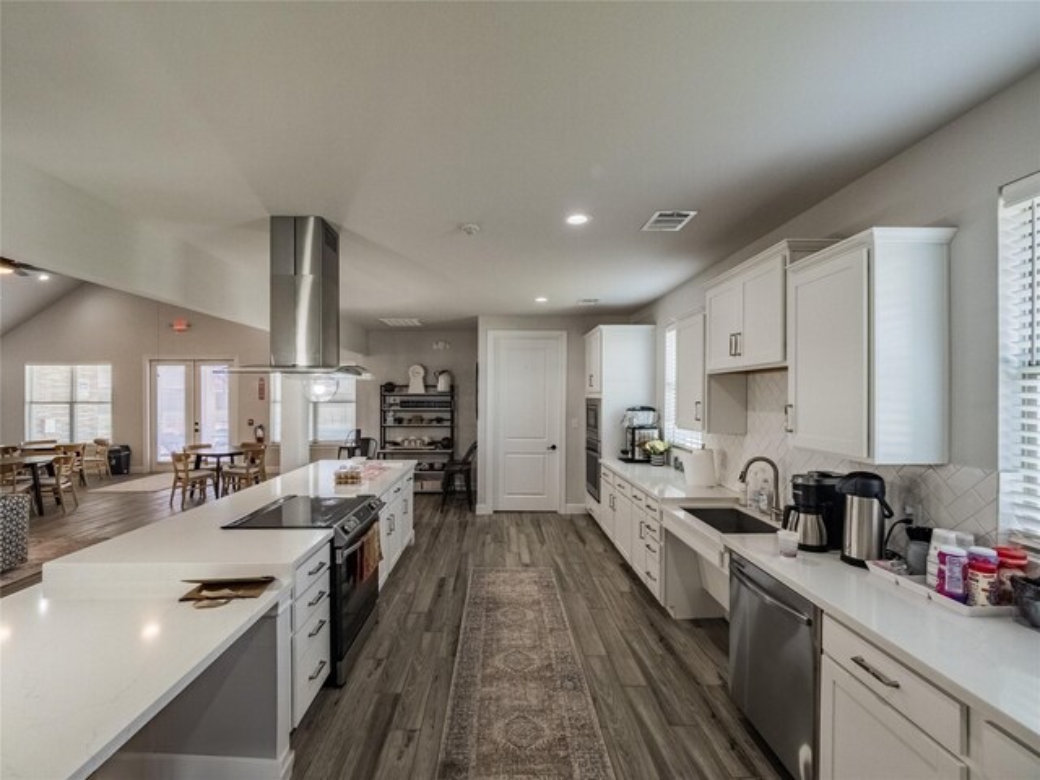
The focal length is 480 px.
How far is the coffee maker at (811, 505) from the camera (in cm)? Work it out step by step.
Opposite edges: (812, 471), (812, 551)
True size ≈ 37.0 cm
Size in the image = 551 - 471 = 80 px
Depth = focal length * true size / size in the image = 480 * 37.0 / 80 = 222.0 cm
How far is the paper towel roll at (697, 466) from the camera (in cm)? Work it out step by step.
Opposite edges: (697, 448), (697, 487)
True size ≈ 30.5 cm
Size in the image = 487 - 448 = 39 px
Depth = focal length * true size / size in the image = 480 * 30.5 / 39 = 375.4 cm
